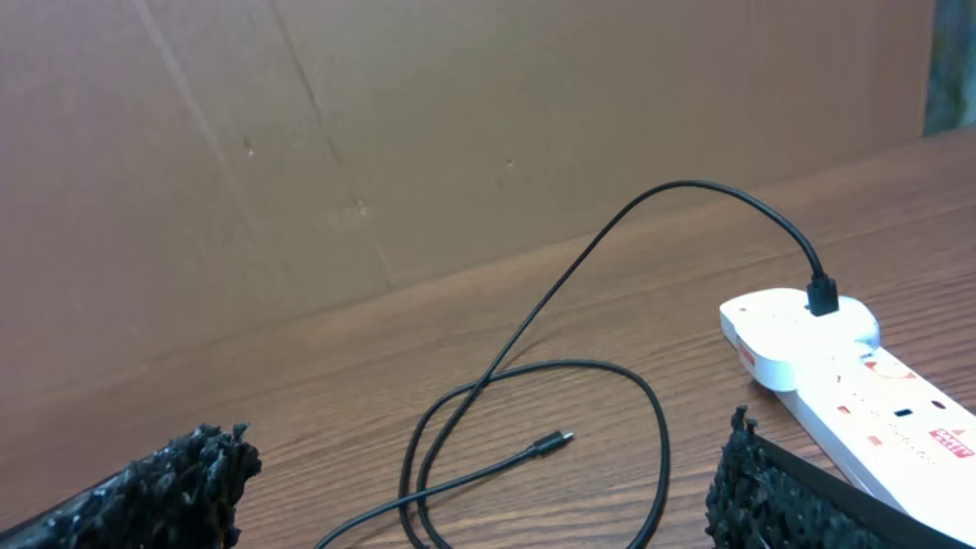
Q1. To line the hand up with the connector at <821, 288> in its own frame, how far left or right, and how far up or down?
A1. Right 18.9 cm, down 5.2 cm.

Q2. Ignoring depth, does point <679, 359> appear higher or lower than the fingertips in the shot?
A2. Higher.

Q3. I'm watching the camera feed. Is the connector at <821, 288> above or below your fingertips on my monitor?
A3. Above.

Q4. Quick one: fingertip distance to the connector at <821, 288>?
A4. 26.3 cm.

